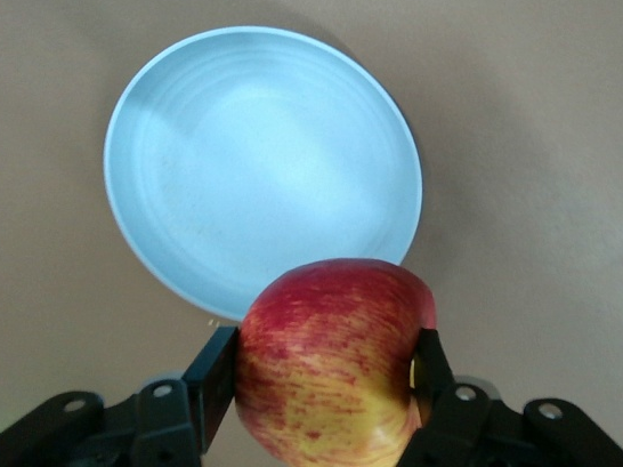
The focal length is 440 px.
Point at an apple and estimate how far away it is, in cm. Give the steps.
Pixel: (329, 336)
Endpoints: (236, 363), (411, 363)
Size in pixels = 411 - 236 = 175 px
True size ≈ 5.3 cm
Distance = focal length × true size / size in pixels = 440 × 5.3 / 175 = 13.3 cm
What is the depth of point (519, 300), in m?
0.334
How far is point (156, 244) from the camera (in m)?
0.306
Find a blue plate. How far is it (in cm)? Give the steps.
Pixel: (260, 158)
Endpoints: (115, 214), (398, 112)
Size in pixels = √((398 - 115)² + (214 - 112)²) = 301 px
True size ≈ 19.6 cm
Distance = focal length × true size / size in pixels = 440 × 19.6 / 301 = 28.7 cm
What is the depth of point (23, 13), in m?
0.271
